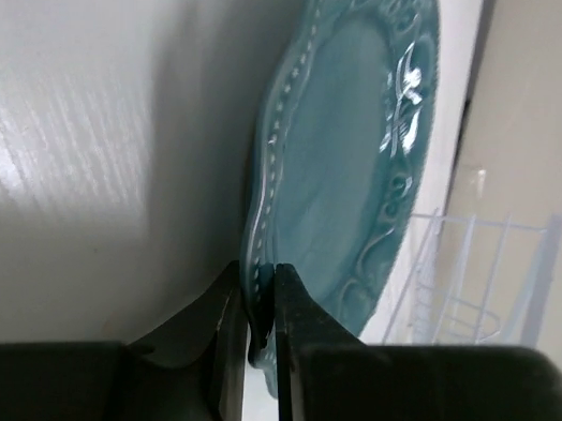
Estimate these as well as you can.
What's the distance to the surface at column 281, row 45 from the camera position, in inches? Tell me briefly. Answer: In camera coordinates, the surface at column 281, row 45 has a depth of 5.6 in.
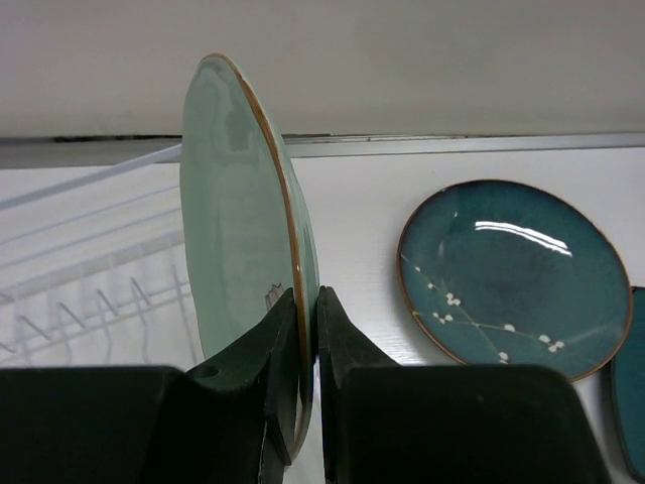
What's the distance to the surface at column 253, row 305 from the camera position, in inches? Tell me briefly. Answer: In camera coordinates, the surface at column 253, row 305 has a depth of 7.8 in.
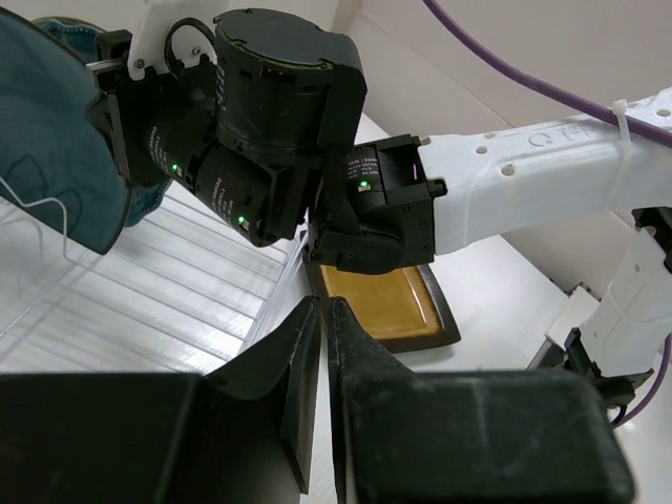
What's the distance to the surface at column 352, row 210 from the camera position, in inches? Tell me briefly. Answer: In camera coordinates, the surface at column 352, row 210 has a depth of 8.8 in.
